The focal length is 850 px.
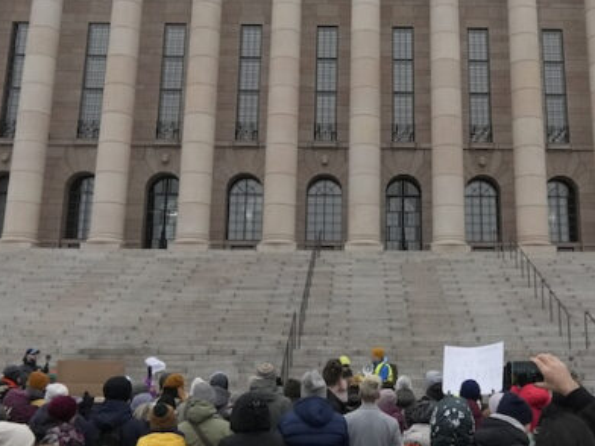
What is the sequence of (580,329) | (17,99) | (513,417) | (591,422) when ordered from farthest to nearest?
(17,99), (580,329), (513,417), (591,422)

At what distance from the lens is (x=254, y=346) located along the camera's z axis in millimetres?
19692

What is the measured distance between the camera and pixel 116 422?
832cm

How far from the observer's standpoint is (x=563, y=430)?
11.7 ft

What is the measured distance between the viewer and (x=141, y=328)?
21.2 metres

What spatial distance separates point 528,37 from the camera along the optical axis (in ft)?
105

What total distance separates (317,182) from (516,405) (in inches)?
1137

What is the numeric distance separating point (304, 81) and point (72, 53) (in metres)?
9.72

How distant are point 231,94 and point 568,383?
31.7 m

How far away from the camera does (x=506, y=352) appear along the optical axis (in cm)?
1914

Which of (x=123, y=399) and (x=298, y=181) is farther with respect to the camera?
(x=298, y=181)

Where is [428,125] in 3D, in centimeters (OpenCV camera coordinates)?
(545, -405, 3459)

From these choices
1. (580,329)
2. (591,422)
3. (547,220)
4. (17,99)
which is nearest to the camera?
(591,422)

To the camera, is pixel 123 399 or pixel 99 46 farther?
pixel 99 46

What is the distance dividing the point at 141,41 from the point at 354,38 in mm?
9367

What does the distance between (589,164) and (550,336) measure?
16.1 meters

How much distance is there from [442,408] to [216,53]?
28.4 m

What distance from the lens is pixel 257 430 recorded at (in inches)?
263

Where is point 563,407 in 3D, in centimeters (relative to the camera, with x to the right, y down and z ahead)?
(143, 98, 452)

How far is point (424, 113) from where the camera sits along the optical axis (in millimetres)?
34668

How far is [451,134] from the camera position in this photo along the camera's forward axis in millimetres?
31491

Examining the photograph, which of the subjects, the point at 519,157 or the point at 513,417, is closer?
the point at 513,417

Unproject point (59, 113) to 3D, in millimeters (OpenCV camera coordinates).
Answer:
(-9635, -4561, 35664)
